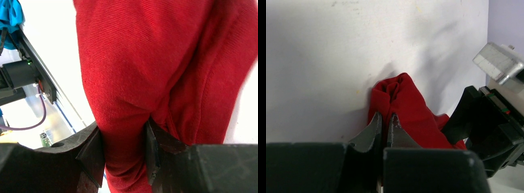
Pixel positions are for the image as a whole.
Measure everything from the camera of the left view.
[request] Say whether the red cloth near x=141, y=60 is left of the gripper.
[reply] no
